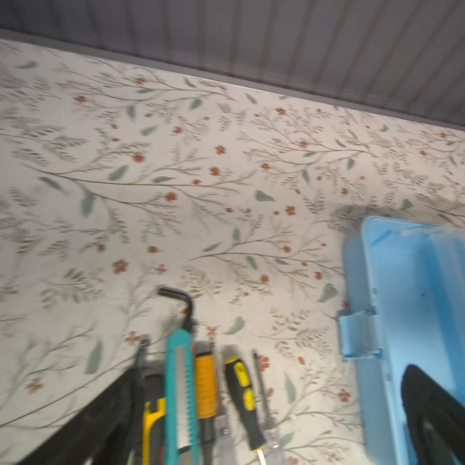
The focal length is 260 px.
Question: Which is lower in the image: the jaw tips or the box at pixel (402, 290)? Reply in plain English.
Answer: The jaw tips are lower in the image.

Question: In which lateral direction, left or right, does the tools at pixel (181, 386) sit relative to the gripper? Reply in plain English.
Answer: Measured against the claw, the tools at pixel (181, 386) lies left.

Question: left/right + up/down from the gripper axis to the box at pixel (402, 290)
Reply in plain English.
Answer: The sideways and vertical offset from the gripper's axis to the box at pixel (402, 290) is 19.7 cm to the right and 15.6 cm down.

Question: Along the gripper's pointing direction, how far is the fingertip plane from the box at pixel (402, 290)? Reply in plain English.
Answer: In the pointing direction, the distance still to close between the jaws and the box at pixel (402, 290) is 24.6 cm.

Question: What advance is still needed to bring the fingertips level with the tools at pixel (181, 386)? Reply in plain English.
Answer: The along-axis distance from the fingertips to the tools at pixel (181, 386) works out to 11.0 cm.

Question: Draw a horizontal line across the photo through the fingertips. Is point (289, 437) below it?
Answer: Yes.

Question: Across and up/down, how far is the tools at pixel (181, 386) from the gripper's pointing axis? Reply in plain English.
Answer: The sideways and vertical offset from the gripper's axis to the tools at pixel (181, 386) is 8.9 cm to the left and 16.0 cm down.

